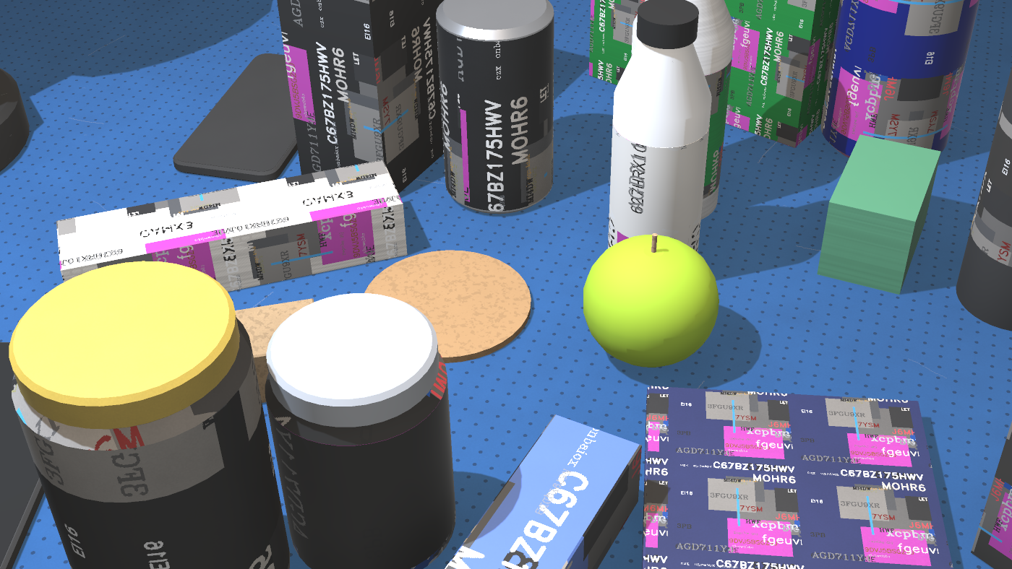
**Question:** I'm checking: the point at (871, 544) further than 29 centimetres from the camera? True or false?
**Answer:** true

**Question:** Find the distance between the bottle seen at (660, 129) and the camera.
**Answer:** 65.3 centimetres

**Question:** For this image, determine the depth of the jar seen at (362, 433).
**Answer:** 50.4 centimetres

**Question:** how far away is the phone seen at (246, 128) from the camera in this shot
**Answer:** 84.5 centimetres

**Question:** The point at (290, 78) is how far from the camera?
**Answer:** 77.0 centimetres

**Question:** If I'm looking through this camera, how far away is the can seen at (496, 102)?
**Answer:** 72.6 centimetres

